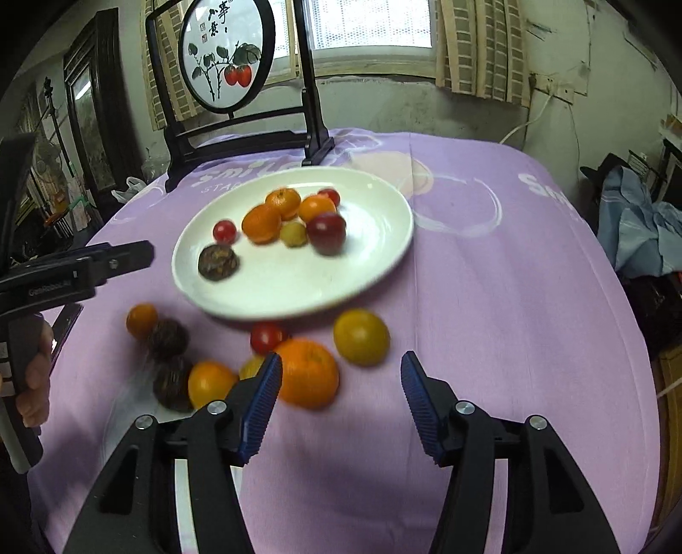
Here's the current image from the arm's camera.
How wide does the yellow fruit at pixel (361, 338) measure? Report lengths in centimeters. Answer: 3.6
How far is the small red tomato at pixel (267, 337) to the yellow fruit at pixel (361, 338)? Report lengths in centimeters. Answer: 6.6
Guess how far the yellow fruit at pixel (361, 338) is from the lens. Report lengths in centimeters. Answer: 16.5
